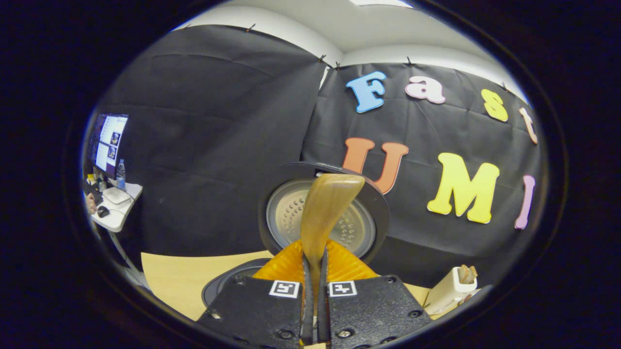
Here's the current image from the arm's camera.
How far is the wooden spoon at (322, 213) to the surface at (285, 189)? 17.2 cm
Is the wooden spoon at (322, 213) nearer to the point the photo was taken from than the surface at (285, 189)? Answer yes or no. yes
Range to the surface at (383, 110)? 68.8 cm
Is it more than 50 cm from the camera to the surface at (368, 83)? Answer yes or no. yes
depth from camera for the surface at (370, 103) 72.7 cm
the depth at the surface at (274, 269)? 8.6 cm
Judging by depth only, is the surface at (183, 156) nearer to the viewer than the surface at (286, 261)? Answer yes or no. no
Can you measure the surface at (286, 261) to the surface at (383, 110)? 84.8 cm
